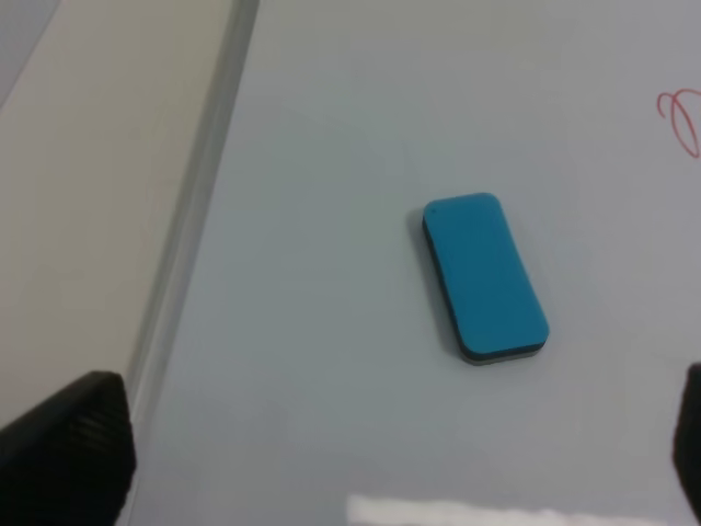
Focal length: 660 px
To swap the places of the notes and the eraser, which way in the image must the notes move, right or left?
=> Left
Taking the top-left corner as the origin, which would have the maximum y pixel coordinate, the notes or the eraser?
=> The eraser
To drag the notes away from the eraser, should I pull it rightward in the picture?
=> Yes
